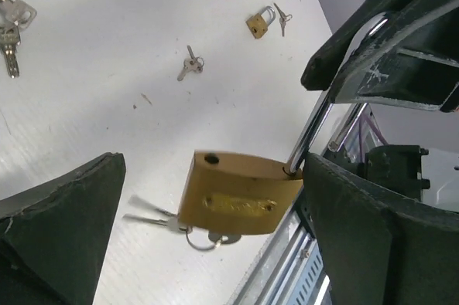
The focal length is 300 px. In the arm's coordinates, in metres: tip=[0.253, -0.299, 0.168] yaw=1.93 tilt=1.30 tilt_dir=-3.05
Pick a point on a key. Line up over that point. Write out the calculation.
Key: at (5, 36)
Going straight down, the gripper lands at: (211, 159)
Gap right in the picture: about -0.084 m
Gap up in the picture: about 0.101 m
Picture right, in the arm's axes = (cos(yaw), sin(yaw)) = (cos(1.93), sin(1.93)) = (-0.352, 0.936)
Picture up, in the arm's axes = (-sin(yaw), cos(yaw)) = (-0.936, -0.352)
Move = gap right * picture right + gap up * picture up = -0.084 * (-0.352, 0.936) + 0.101 * (-0.936, -0.352) = (-0.065, -0.114) m
New position = tip + move = (0.253, -0.299) + (-0.065, -0.114) = (0.188, -0.413) m
Distance to move = sqrt((-0.065)^2 + (-0.114)^2) = 0.131 m
Lined up before moving (within 0.02 m)? 0.131 >= 0.02, so no
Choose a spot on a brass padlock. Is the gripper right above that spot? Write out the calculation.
Brass padlock: at (236, 193)
Going straight down, the gripper lands at: (211, 159)
Gap right in the picture: about 0.011 m
Gap up in the picture: about -0.016 m
Picture right, in the arm's axes = (cos(yaw), sin(yaw)) = (cos(1.93), sin(1.93)) = (-0.352, 0.936)
Picture up, in the arm's axes = (-sin(yaw), cos(yaw)) = (-0.936, -0.352)
Move = gap right * picture right + gap up * picture up = 0.011 * (-0.352, 0.936) + (-0.016) * (-0.936, -0.352) = (0.011, 0.016) m
New position = tip + move = (0.253, -0.299) + (0.011, 0.016) = (0.264, -0.283) m
Distance to move = sqrt(0.011^2 + 0.016^2) = 0.019 m
Lined up (within 0.02 m)? 0.019 < 0.02, so yes
